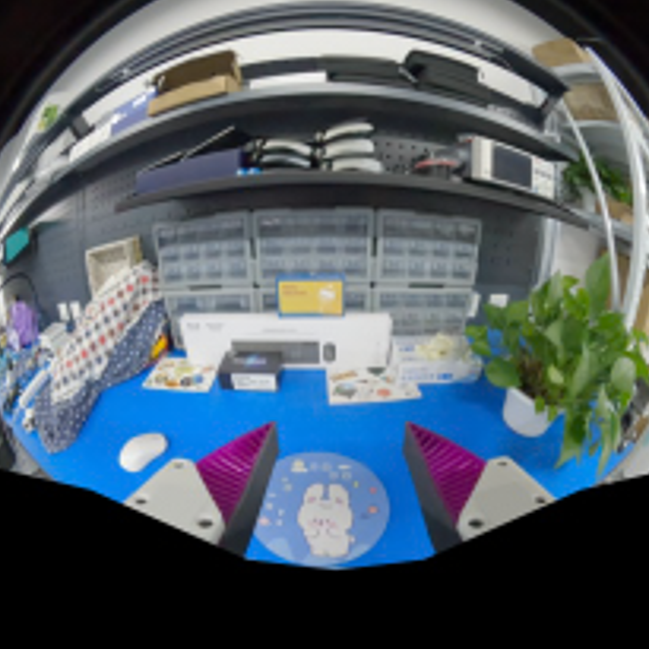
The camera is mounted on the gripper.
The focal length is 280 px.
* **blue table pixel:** (330, 419)
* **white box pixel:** (270, 330)
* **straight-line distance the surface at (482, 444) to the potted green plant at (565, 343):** 25.9 centimetres.
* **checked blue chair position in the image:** Not in the image.
